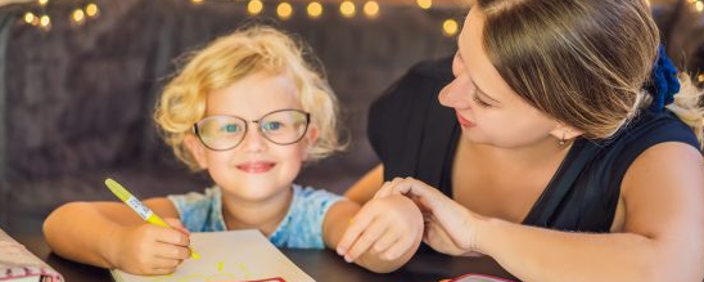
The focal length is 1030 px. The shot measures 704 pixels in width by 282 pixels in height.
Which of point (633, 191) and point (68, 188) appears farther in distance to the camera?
point (68, 188)

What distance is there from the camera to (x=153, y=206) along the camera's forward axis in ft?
5.16

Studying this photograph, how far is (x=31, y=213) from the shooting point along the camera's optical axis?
2.20m

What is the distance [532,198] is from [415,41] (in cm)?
99

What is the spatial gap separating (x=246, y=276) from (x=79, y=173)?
1276 mm

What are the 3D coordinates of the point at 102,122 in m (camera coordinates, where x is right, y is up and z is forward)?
(-0.59, 0.04, 2.42)

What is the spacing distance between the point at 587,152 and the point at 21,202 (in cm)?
126

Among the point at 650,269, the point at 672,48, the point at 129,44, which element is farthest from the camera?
the point at 129,44

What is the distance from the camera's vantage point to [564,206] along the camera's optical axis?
1472 mm

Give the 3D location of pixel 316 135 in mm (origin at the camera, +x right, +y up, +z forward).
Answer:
(-58, 8, 1680)

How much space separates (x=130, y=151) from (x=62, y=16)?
394 millimetres

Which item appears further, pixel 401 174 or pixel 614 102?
pixel 401 174

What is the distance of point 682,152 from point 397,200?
0.41m

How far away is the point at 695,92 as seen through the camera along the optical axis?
1611mm

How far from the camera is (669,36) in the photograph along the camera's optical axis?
6.90 ft

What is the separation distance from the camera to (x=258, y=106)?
61.2 inches

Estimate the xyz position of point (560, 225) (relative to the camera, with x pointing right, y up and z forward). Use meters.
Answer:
(0.30, -0.12, 1.47)

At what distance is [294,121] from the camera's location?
157cm

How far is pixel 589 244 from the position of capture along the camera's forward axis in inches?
47.7

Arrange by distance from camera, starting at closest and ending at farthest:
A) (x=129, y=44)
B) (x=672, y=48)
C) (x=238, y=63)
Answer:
(x=238, y=63) → (x=672, y=48) → (x=129, y=44)

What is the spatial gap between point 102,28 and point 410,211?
1302mm

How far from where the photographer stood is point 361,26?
2.48 metres
